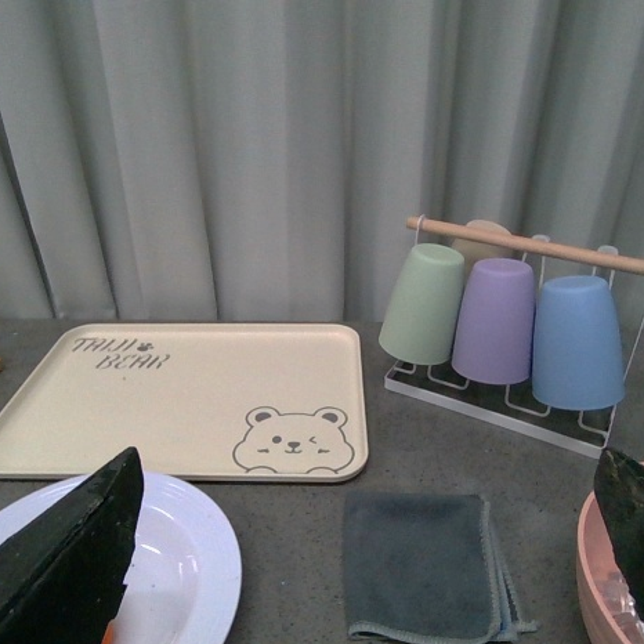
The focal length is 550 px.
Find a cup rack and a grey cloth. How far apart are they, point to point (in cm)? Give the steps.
Cup rack: at (507, 406), depth: about 57.4 cm
Grey cloth: at (427, 581), depth: about 39.9 cm
Difference in the image plane: about 16.0 cm
Depth difference = 57.4 - 39.9 = 17.5 cm
Distance = sqrt(difference in the image plane^2 + depth difference^2) = sqrt(16.0^2 + 17.5^2) = 23.7 cm
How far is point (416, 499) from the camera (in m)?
0.462
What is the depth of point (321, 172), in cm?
66.2
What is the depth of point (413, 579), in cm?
40.1
